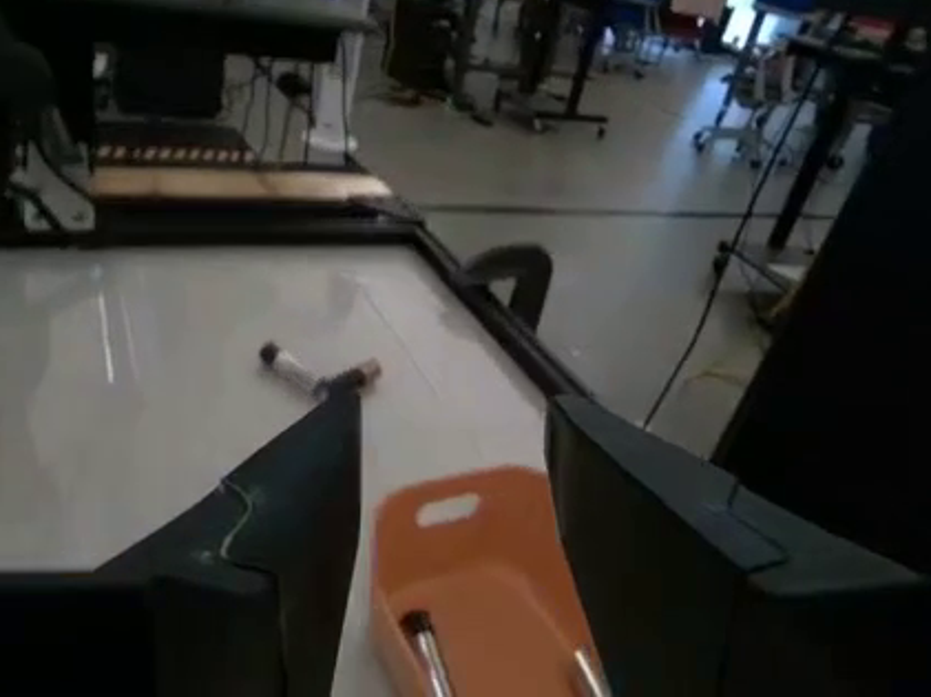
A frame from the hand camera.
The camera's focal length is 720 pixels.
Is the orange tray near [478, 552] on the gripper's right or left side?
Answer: The orange tray near [478, 552]? right.
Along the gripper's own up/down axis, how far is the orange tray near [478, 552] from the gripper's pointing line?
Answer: Should be 175 millimeters down.
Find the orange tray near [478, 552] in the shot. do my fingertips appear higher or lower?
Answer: In the shot, the fingertips appear higher than the orange tray near [478, 552].
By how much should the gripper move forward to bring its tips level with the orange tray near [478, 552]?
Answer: Looks like 184 millimeters.
